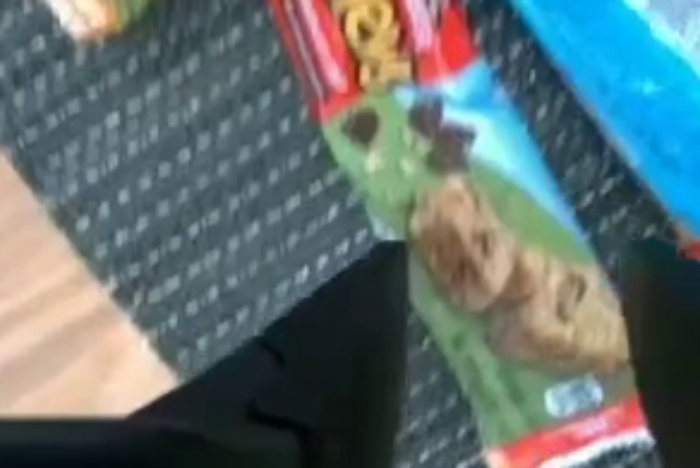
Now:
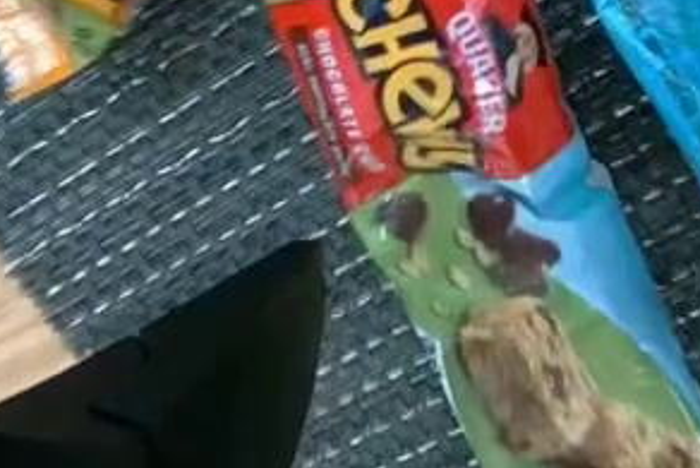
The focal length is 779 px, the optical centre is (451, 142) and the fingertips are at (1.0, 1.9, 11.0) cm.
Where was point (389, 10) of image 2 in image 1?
out of view
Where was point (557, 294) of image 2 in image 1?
[477, 167]
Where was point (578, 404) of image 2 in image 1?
[500, 257]
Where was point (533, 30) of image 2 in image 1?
out of view
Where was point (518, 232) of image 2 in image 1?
[447, 123]
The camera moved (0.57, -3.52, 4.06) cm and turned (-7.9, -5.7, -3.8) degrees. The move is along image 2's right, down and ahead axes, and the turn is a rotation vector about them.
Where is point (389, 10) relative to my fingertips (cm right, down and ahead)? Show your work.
Same point in image 1: out of view, so can't triangulate
Depth by eye ≈ 9.6 cm
Right of the camera = (x − centre x) × depth / focal length = (389 − 451) × 9.6 / 779 = -0.8 cm
Down from the camera = (y − centre y) × depth / focal length = (10 − 142) × 9.6 / 779 = -1.6 cm
From the fingertips = (right, down, depth) − fingertips = (-0.8, -1.6, 9.6) − (1.0, 1.9, 11.0) = (-1.8, -3.5, -1.4) cm
Is that point where the fingertips would close? no
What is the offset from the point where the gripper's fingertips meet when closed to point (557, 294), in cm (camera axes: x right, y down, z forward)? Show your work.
Same point in image 1: (477, 167)
Lens distortion: small
With the camera's turn undone = (477, 167) rotated by (7.9, 5.7, 3.8) degrees = (557, 63)
Disparity in y = 63 − 294 = -231 px
Pixels from centre = 63 − 142 = -79 px
Depth = (focal length × move down − pixels from centre × move ahead) / disparity = (779 × (-3.52) − (-79) × 4.06) / (-231) = (-2742.08 − (-320.74)) / (-231) = -2421.34 / (-231) = 10.5 cm
Right of the camera = (x − centre x) × depth / focal length = (557 − 451) × 10.5 / 779 = 1.4 cm
Down from the camera = (y − centre y) × depth / focal length = (294 − 142) × 10.5 / 779 = 2.0 cm
From the fingertips = (right, down, depth) − fingertips = (1.4, 2.0, 10.5) − (1.0, 1.9, 11.0) = (0.4, 0.1, -0.5) cm
Is that point where the fingertips would close? yes
